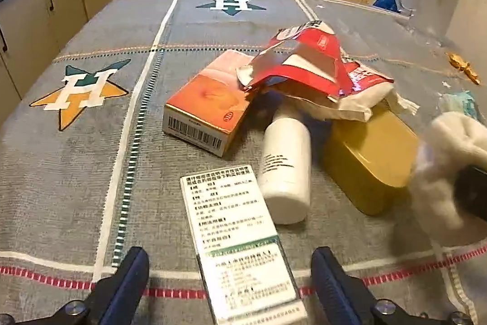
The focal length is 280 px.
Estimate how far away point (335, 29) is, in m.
0.34
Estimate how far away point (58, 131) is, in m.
0.19
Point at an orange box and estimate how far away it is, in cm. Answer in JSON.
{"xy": [207, 103], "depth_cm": 17.6}
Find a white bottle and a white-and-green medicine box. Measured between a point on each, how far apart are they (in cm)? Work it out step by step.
White bottle: at (286, 166), depth ≈ 14.2 cm
White-and-green medicine box: at (239, 252), depth ≈ 10.7 cm
Gap in the image plane ≈ 4.4 cm
Depth gap = 14.2 - 10.7 = 3.5 cm
Distance = sqrt(gap in the image plane^2 + depth gap^2) = sqrt(4.4^2 + 3.5^2) = 5.6 cm
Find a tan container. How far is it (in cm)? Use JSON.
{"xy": [368, 162], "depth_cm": 14.7}
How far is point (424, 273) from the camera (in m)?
0.13
